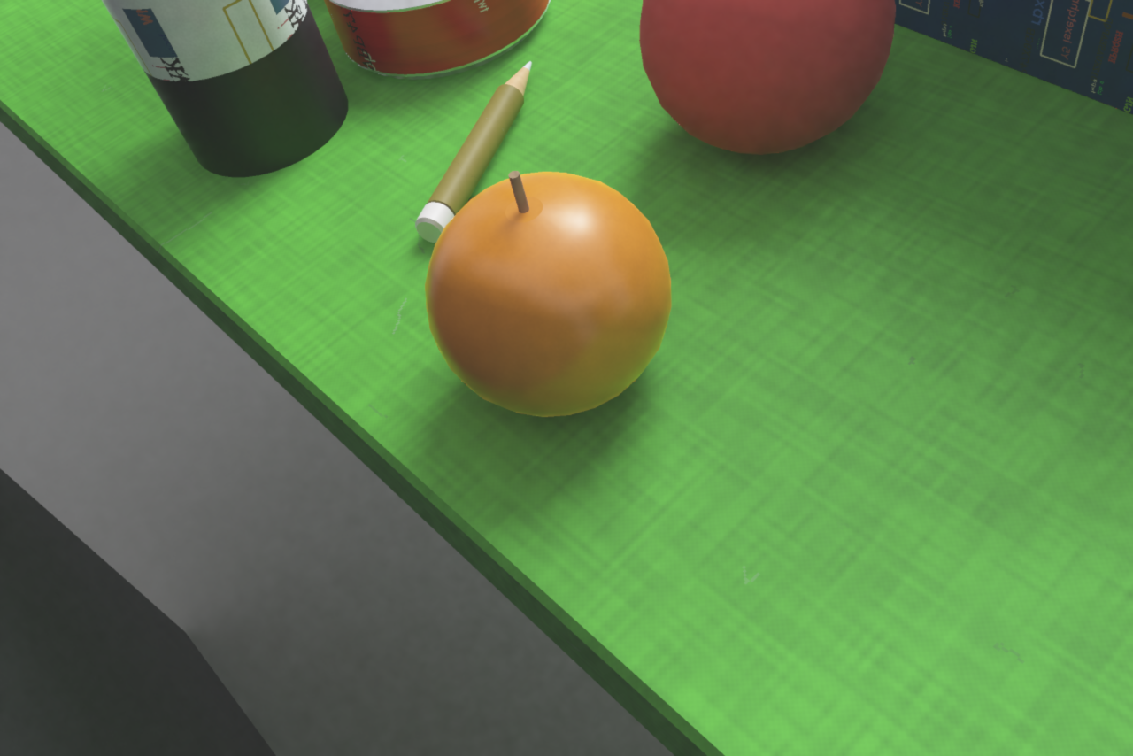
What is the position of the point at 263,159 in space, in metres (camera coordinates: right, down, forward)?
(-0.106, -0.076, 0.340)

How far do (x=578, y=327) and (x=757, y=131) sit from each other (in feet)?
0.316

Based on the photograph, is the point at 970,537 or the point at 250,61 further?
the point at 250,61

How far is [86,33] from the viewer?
1.444ft

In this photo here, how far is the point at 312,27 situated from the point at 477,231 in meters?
0.158

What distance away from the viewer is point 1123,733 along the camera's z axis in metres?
0.180

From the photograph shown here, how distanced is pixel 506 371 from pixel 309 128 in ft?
0.550

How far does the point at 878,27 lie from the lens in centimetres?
26.1

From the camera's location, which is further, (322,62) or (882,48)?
(322,62)

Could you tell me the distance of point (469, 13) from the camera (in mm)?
342

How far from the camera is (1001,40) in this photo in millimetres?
301

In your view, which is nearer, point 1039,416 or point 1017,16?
point 1039,416

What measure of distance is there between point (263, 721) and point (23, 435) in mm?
713

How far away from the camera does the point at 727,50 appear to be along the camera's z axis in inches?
10.10

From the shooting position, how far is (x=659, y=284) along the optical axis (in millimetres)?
226

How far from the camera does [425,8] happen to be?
1.106 ft

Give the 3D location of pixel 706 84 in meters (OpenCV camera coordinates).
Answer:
(0.038, -0.080, 0.264)

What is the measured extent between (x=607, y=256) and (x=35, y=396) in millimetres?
1656

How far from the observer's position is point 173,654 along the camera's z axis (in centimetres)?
104.7

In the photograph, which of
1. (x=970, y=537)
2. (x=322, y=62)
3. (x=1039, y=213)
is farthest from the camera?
(x=322, y=62)

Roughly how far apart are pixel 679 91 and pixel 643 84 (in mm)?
67

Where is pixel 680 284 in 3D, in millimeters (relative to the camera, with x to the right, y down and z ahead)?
(32, -26, 273)

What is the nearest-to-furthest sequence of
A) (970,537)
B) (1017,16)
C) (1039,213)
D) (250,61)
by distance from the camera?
(970,537)
(1039,213)
(1017,16)
(250,61)
